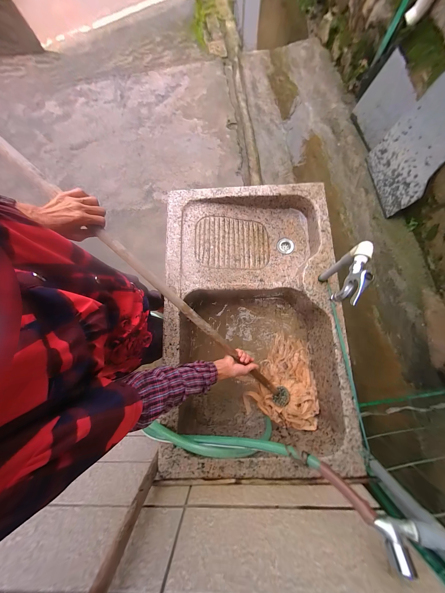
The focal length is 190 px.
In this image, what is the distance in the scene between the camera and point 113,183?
1419 millimetres

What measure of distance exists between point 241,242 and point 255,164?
3.634 ft

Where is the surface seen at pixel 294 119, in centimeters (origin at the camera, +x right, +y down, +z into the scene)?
(59.4, -146.0, 157.2)

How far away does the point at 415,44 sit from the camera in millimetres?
1064

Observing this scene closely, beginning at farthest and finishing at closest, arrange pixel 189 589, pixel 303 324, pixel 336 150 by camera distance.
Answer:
1. pixel 336 150
2. pixel 303 324
3. pixel 189 589

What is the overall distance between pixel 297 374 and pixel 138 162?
1.748 m

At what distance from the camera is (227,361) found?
1.756 ft

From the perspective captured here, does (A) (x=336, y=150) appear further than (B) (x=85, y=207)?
Yes

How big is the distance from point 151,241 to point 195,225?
0.889 meters

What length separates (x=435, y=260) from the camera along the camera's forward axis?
45.48 inches

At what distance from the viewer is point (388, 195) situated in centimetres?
127.9

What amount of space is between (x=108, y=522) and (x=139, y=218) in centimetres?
147.5

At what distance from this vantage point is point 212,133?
4.774 feet

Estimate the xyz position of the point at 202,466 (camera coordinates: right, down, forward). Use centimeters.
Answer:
(-5.2, 45.0, 50.5)

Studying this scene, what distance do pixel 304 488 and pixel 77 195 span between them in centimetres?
84.0

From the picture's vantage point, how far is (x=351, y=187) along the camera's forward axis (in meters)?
1.405

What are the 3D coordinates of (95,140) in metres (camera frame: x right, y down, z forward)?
(-0.980, -1.206, 1.469)

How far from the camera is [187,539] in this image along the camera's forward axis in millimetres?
363

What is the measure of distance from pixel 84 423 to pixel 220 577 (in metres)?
0.370

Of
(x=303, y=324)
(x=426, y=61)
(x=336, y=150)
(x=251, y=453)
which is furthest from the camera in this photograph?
(x=336, y=150)

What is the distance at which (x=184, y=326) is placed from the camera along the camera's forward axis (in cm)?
73.2

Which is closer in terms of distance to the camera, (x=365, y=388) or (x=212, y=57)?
(x=365, y=388)

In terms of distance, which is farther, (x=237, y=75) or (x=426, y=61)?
(x=237, y=75)
